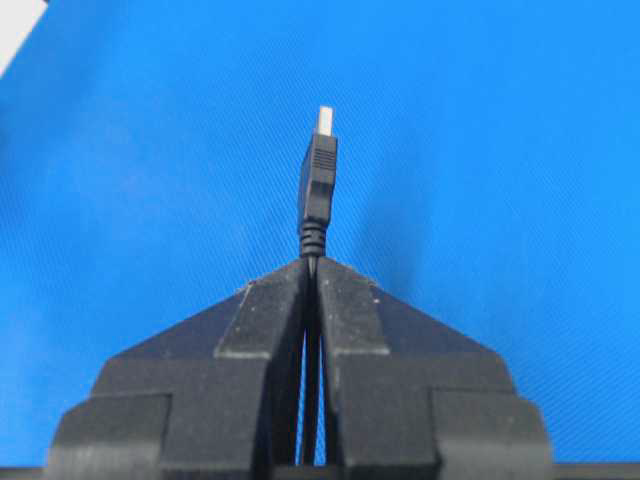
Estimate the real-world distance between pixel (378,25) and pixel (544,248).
4.3 inches
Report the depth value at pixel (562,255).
8.2 inches
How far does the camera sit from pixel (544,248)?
8.2 inches
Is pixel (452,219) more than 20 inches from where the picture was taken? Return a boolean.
false
